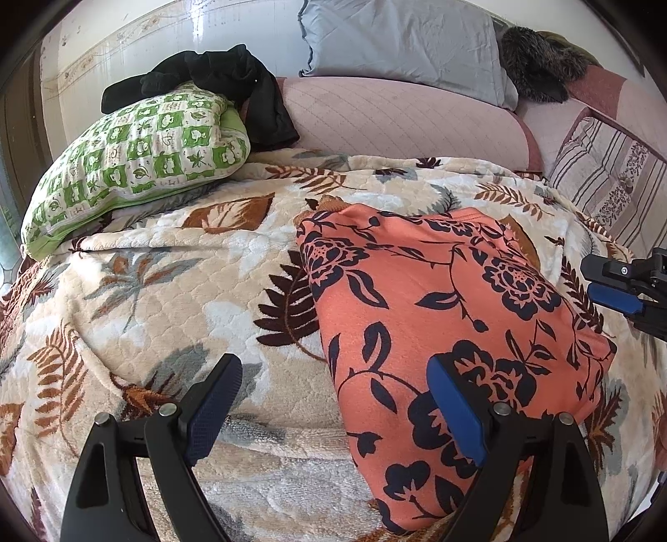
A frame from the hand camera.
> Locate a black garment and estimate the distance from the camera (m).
column 234, row 79, 0.354m
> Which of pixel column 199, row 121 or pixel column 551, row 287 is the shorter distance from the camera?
Of pixel column 199, row 121 and pixel column 551, row 287, the shallower in depth is pixel column 551, row 287.
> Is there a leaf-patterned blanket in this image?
yes
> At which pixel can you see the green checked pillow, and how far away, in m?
column 138, row 154, 0.257m
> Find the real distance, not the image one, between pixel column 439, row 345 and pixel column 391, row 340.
The real-world distance between pixel column 439, row 345 and pixel column 391, row 340 is approximately 0.028m.
